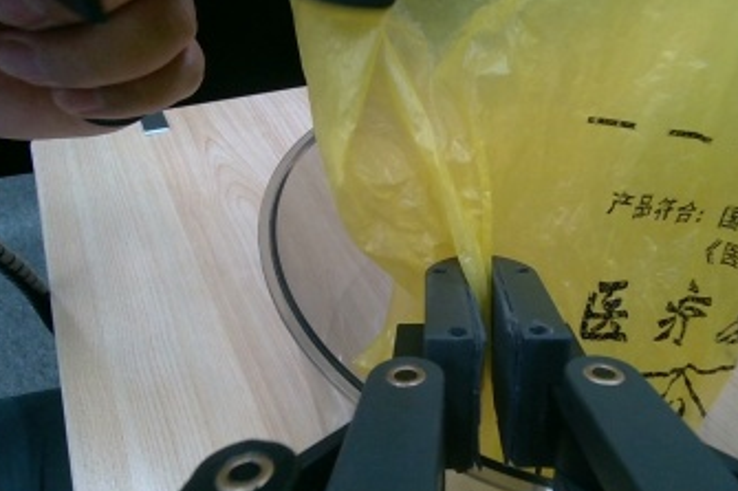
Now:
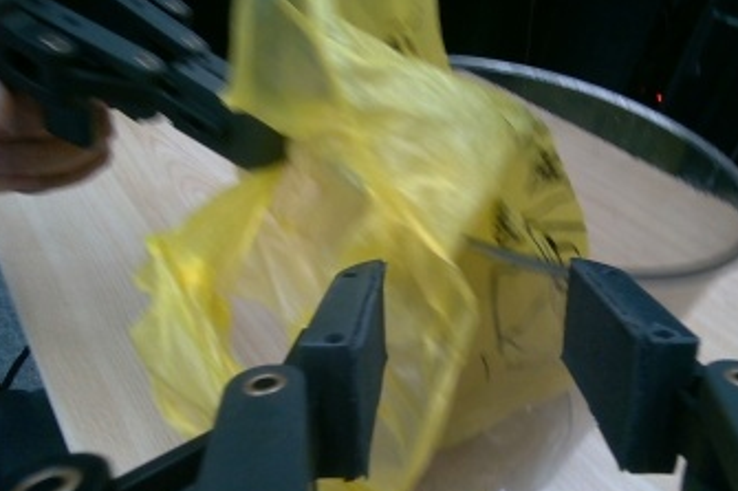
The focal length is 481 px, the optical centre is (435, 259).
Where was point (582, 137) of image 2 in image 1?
hidden
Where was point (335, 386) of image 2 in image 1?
on the gripper
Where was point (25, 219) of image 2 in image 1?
[78, 228]
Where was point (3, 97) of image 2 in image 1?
out of view
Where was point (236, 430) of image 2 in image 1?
on the gripper
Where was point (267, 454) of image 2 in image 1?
on the gripper
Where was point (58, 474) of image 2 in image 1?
on the gripper
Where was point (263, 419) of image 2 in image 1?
on the gripper
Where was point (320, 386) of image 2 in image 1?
on the gripper
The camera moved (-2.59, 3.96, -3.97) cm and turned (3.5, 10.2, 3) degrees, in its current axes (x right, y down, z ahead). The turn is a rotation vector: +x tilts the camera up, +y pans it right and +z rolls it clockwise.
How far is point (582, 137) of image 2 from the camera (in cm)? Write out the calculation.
Match in image 1: hidden, so can't triangulate
Depth ~ 24.2 cm
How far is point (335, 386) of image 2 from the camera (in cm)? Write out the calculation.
Match in image 1: it moves with the camera, so can't triangulate
Depth ~ 6.8 cm
